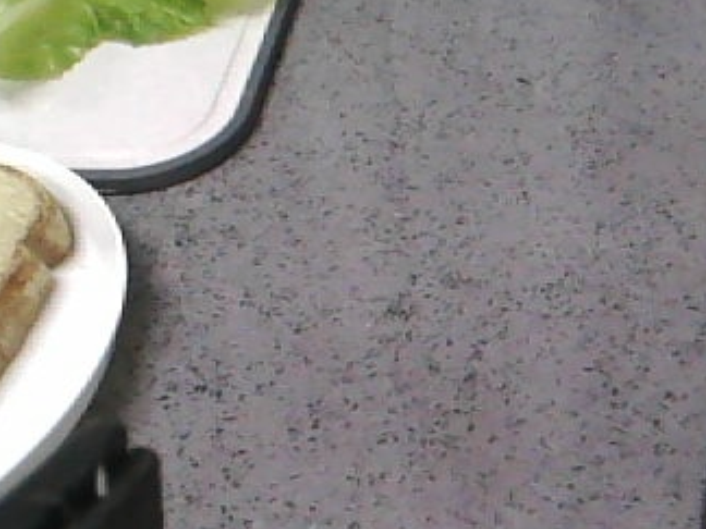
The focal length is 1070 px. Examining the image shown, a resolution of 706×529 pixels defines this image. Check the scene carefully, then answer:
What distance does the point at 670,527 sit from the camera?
0.908 feet

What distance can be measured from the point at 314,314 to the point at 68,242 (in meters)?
0.09

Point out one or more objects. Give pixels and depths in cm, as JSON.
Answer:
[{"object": "plate", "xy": [62, 351], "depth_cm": 32.9}]

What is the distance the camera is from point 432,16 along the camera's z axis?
1.524 feet

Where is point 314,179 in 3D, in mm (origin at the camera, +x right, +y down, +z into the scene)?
(-14, -31, 390)

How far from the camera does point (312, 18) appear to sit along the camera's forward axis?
0.47 meters

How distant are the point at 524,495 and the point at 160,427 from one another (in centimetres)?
10.5

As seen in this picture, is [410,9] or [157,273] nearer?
[157,273]

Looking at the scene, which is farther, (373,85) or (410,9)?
(410,9)

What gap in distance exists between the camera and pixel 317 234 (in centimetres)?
36.9

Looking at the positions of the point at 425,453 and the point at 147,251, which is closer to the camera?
the point at 425,453

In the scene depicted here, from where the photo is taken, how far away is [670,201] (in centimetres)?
36.5

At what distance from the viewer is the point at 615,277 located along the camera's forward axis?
34.1 cm

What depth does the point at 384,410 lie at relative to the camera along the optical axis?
1.025 ft

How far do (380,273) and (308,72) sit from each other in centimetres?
12.4

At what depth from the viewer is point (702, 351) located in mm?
316

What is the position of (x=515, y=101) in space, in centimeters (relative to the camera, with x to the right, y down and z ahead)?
(6.4, -6.4, 41.4)

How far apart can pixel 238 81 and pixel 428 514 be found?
0.685 feet
